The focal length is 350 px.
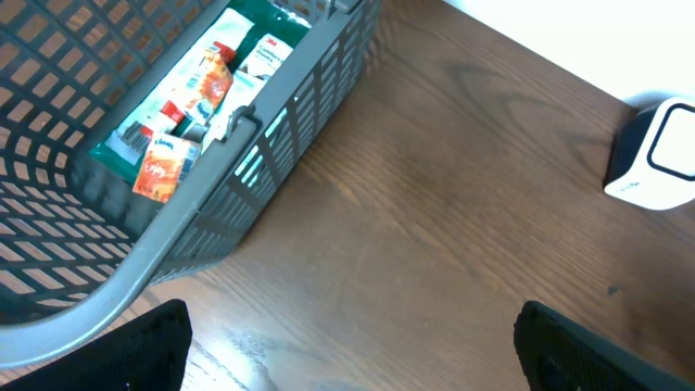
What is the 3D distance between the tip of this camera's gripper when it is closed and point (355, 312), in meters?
0.358

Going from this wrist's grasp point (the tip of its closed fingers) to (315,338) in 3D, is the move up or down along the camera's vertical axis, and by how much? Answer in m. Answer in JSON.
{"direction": "down", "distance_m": 0.139}

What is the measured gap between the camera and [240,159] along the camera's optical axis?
0.192 m

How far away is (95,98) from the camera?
0.405 m

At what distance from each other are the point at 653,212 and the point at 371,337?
428 millimetres

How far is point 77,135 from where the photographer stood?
0.418 meters

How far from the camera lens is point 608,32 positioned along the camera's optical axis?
1.469 ft

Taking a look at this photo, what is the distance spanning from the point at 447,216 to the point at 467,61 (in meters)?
0.242

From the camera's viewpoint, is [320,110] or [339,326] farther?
[339,326]

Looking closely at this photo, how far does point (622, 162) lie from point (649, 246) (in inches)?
4.82

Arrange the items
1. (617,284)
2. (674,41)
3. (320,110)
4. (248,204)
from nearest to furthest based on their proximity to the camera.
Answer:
(248,204) → (320,110) → (674,41) → (617,284)

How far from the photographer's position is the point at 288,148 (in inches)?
13.82

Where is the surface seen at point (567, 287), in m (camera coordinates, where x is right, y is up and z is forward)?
(0.284, -0.120, 0.457)

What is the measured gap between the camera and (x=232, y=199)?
280 millimetres

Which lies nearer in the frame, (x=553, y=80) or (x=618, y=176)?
(x=618, y=176)

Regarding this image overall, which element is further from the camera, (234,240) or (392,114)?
(392,114)

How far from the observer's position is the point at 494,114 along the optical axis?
0.510m

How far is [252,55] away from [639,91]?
54.3 centimetres

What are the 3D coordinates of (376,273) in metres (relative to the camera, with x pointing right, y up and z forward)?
(0.033, -0.098, 0.449)

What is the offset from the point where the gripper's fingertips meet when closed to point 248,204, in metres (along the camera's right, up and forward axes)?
(-0.098, 0.025, 0.246)

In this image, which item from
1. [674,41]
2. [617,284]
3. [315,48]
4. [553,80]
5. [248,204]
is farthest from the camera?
[553,80]

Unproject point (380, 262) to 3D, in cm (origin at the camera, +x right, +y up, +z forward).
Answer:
(3.9, -8.5, 45.2)

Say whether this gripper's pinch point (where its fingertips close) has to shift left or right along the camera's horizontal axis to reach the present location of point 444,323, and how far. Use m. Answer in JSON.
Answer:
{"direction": "right", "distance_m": 0.119}

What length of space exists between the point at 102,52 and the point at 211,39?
12.8cm

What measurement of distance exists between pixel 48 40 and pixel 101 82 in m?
0.066

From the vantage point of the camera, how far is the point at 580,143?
0.507 meters

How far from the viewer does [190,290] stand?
43.2cm
